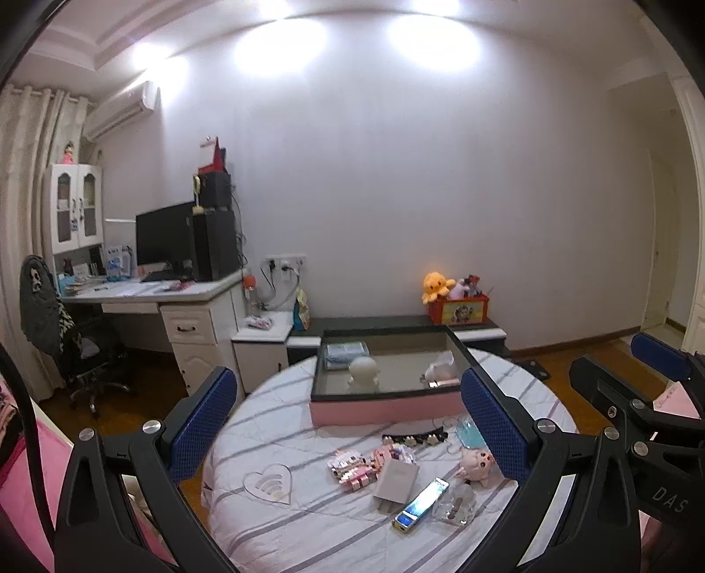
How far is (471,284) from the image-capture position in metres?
1.50

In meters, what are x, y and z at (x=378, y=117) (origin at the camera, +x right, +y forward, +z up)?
(0.185, 1.349, 1.011)

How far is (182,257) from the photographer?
4.643 ft

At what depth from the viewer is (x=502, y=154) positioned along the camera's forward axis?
1.36 metres

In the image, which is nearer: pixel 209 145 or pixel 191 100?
pixel 209 145

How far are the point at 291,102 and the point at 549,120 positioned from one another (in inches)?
71.81

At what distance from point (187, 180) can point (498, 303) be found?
2205 millimetres

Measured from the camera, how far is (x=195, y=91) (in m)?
1.30

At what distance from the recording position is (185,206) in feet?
4.41

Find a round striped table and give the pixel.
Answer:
(309,528)

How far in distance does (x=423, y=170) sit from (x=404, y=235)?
1.322 ft

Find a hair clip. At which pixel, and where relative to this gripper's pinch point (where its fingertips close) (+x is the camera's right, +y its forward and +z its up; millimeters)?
(415, 437), offset (93, 190, -164)

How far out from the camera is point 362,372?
0.42 m

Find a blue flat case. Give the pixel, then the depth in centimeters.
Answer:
(420,504), 21.3 centimeters

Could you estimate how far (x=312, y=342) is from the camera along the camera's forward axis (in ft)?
4.35

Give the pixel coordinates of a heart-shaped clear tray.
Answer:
(270, 485)

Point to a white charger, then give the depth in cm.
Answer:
(395, 483), 23.3 cm

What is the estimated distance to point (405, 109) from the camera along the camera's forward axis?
133.0 cm

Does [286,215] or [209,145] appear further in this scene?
[286,215]

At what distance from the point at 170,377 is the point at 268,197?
1.43m

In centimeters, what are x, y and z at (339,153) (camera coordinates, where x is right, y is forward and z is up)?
(-3.8, 140.9, 78.3)

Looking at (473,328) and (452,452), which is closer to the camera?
(452,452)

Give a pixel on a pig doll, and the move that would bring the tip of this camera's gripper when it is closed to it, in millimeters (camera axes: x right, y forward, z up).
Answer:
(477, 462), offset (151, 109, -163)
